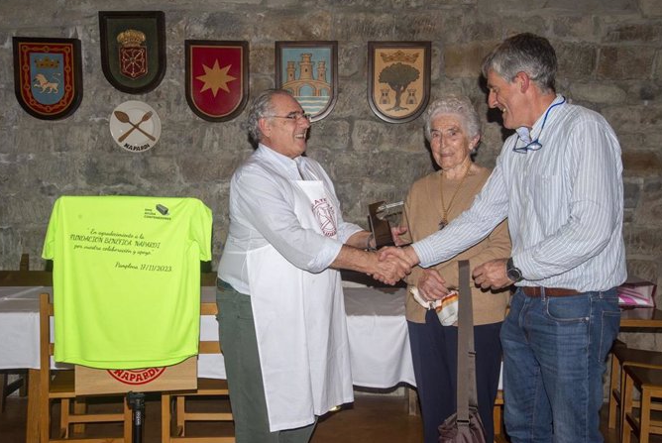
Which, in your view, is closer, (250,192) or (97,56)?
(250,192)

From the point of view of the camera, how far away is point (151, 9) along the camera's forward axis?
167 inches

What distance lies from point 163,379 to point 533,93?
1.69 meters

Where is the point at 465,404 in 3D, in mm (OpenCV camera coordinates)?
(433, 591, 2215)

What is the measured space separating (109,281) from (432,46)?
2.59 m

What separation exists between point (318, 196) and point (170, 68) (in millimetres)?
2087

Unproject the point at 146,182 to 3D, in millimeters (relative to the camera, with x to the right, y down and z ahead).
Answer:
(-1167, -244, 4331)

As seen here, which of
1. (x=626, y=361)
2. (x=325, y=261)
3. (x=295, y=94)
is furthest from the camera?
(x=295, y=94)

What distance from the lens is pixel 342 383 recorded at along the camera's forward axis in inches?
104

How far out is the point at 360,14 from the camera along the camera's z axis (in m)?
4.20

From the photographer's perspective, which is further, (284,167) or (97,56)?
(97,56)

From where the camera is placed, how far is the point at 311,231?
7.94ft

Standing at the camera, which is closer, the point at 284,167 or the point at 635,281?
the point at 284,167

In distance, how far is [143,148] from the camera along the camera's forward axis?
4304 millimetres

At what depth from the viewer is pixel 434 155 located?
265cm

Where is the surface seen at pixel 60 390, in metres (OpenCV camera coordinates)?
(-1.16, 0.73, 2.94)

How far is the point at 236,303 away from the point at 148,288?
322mm

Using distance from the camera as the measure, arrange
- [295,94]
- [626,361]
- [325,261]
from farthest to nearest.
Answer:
[295,94] > [626,361] > [325,261]

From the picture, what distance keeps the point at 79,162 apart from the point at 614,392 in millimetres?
3447

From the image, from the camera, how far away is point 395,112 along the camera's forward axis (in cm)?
422

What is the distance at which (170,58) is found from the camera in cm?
426

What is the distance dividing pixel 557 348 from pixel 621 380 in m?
1.83

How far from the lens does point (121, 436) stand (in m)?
3.60
